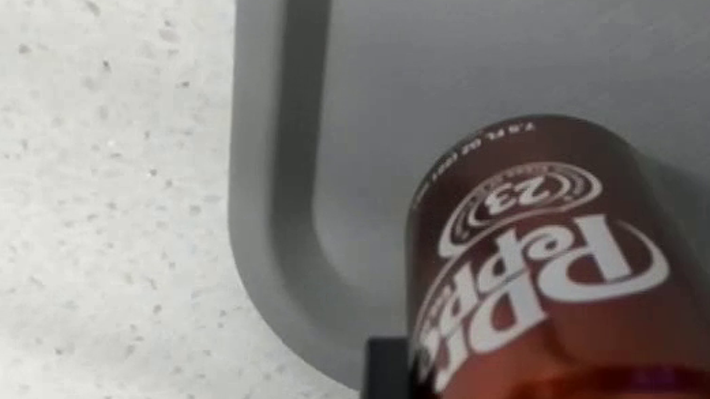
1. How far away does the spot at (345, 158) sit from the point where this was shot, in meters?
Close to 0.266 m.
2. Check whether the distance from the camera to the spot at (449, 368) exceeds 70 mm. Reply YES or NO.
YES
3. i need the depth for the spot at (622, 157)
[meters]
About 0.192 m from the camera.
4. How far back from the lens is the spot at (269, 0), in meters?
It's about 0.233 m away.
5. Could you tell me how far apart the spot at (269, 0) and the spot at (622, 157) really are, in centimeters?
That's roughly 9.0 cm.
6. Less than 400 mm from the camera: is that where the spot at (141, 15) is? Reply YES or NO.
YES
